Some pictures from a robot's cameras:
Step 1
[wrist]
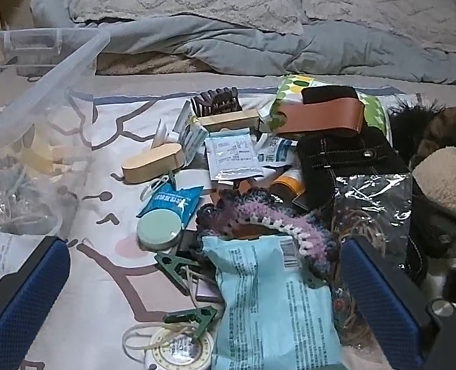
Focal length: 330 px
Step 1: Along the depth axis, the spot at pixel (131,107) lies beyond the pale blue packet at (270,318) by 13 in.
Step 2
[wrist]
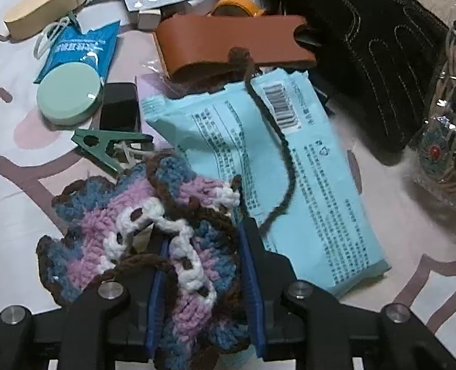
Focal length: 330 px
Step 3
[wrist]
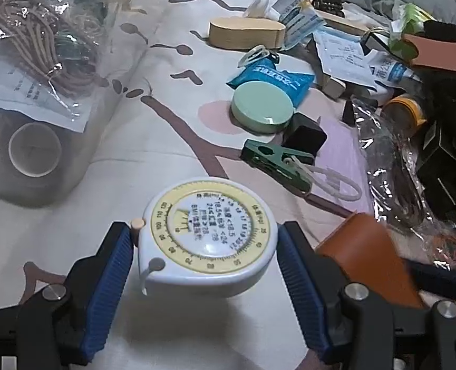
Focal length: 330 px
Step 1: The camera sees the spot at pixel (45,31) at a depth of 15 in.
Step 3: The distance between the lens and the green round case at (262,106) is 10 in.
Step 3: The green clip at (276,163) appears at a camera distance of 8 in.
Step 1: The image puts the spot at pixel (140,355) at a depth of 9 in.
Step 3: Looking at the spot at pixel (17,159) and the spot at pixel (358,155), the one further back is the spot at pixel (358,155).
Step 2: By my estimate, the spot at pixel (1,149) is 7 in from the camera.
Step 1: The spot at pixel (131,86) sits 29 in from the camera.
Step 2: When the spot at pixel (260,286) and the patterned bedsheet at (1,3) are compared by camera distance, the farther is the patterned bedsheet at (1,3).
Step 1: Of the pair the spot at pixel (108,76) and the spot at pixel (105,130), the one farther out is the spot at pixel (108,76).
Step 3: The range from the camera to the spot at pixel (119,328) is 5 in.
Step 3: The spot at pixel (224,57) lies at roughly 12 in from the camera.
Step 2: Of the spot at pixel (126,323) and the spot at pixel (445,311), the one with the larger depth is the spot at pixel (445,311).
